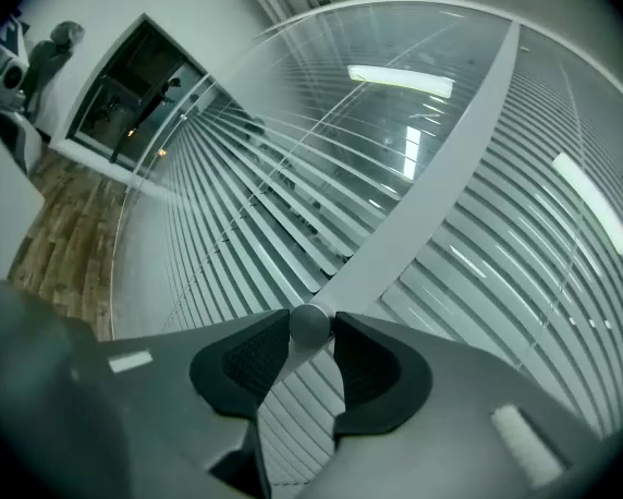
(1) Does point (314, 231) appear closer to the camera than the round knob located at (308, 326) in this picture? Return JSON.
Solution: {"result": false}
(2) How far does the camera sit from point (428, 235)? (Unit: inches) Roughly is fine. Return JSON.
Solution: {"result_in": 4}
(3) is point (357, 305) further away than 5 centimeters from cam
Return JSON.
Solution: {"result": true}
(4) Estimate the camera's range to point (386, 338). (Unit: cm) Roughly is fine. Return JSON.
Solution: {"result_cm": 6}
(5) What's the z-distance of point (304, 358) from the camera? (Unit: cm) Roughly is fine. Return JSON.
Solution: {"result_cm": 14}
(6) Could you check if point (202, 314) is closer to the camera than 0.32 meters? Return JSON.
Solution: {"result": true}
